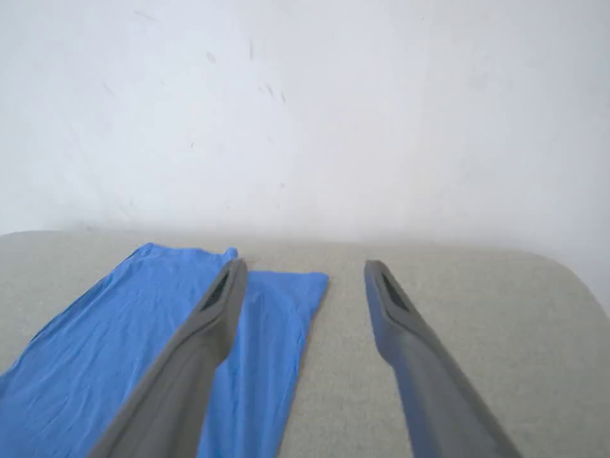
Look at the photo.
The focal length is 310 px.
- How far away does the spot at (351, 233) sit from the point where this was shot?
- 23.8 in
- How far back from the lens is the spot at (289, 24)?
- 15.4 in
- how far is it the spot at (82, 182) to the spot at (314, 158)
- 20.4 in
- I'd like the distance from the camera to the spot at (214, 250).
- 19.4 in
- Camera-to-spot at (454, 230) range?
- 21.6 in
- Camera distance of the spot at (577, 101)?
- 14.8 in
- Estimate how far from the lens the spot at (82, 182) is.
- 26.2 in
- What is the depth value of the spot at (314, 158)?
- 20.1 in
